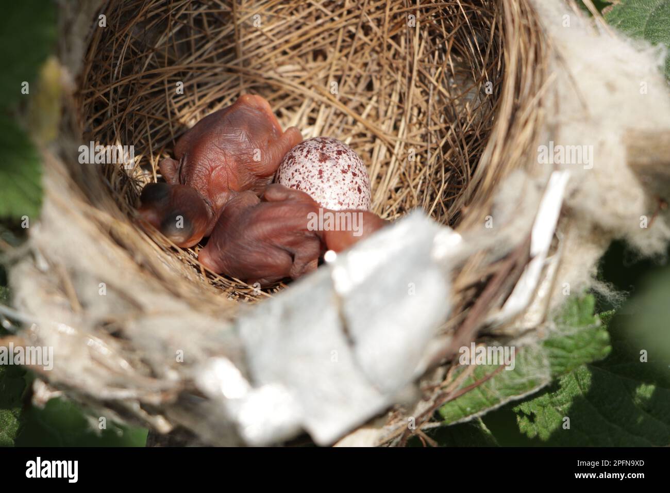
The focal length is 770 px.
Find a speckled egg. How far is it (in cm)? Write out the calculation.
Pixel: (327, 174)
Opposite edges: (285, 155), (370, 193)
Size in the image = √((370 − 285)² + (193 − 155)²) = 93 px
Physical size ≈ 1.9 cm
Distance = focal length × physical size ÷ size in the image = 770 × 1.9 ÷ 93 = 15.7 cm
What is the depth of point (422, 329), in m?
0.110
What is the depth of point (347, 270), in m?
0.111
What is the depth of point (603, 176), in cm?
12.1
